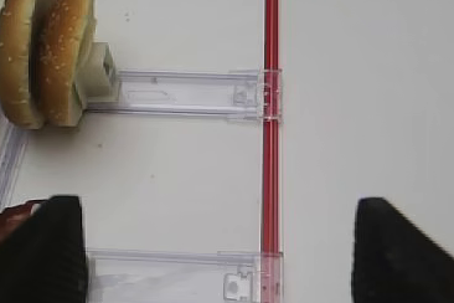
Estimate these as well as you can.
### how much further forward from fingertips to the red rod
I'd say 18 centimeters.

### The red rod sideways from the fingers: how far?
Around 3 centimeters to the right.

